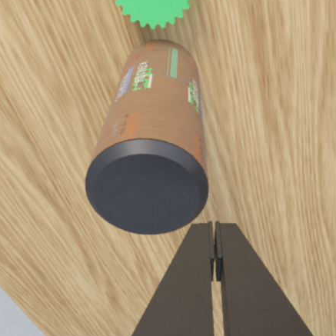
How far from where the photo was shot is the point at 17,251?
38.0 centimetres

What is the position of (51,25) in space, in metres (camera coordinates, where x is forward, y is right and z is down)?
(0.250, -0.075, -0.093)

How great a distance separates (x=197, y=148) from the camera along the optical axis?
16.0cm

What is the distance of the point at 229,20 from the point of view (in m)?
0.24

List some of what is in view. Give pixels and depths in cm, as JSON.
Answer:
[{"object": "can", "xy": [152, 145], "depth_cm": 14.6}]

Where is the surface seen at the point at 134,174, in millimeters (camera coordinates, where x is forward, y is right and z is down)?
(151, -13, 3)

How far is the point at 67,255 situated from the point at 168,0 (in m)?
0.27

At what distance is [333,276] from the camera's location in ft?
1.29

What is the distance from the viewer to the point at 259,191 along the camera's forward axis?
326 millimetres

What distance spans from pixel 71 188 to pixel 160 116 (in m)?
0.19

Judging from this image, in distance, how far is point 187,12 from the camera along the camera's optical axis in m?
0.24

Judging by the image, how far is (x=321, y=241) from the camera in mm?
362

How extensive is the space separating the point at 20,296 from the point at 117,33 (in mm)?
318

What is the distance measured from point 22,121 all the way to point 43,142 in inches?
0.87

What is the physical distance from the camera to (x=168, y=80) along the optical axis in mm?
195
